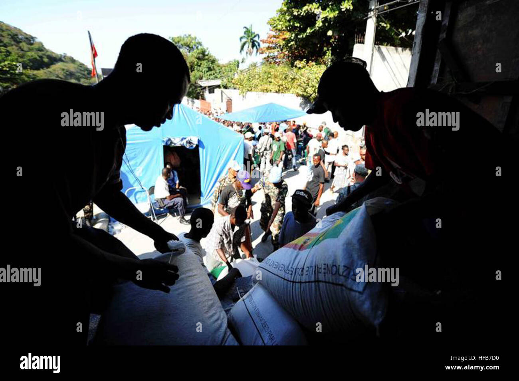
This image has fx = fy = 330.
The Euclidean distance from the large burlap sack at (166, 311) to the silhouetted man at (427, 180) measures 3.9 ft.
Out of the silhouetted man at (427, 180) and the point at (163, 80), the one further from the camera is the silhouetted man at (427, 180).
In this image, the depth of the large burlap sack at (166, 311) is roughly 4.6 ft.
The estimated distance from the point at (163, 80) to the point at (392, 324) is 3.8 ft.
In camera coordinates, the point at (45, 276) has a depth of 3.3 ft.
From the viewpoint of this photo, the point at (510, 285) is 4.1 ft away.
